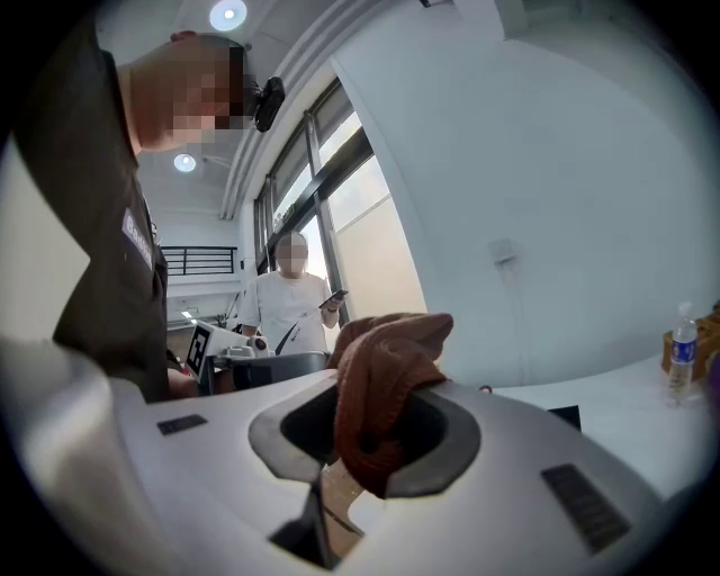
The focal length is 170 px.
Prompt: Quick sanity check: the point at 360,273 more than 0.6 m out from the camera?
1: No
2: Yes
Response: 2

Prompt: Quick sanity check: the point at 250,200 more than 5.2 m out from the camera?
1: No
2: Yes
Response: 1

Prompt: Quick sanity check: the point at 384,217 more than 0.8 m out from the camera?
1: Yes
2: No
Response: 1

Prompt: Quick sanity check: the point at 369,304 more than 1 m out from the camera?
1: Yes
2: No
Response: 1

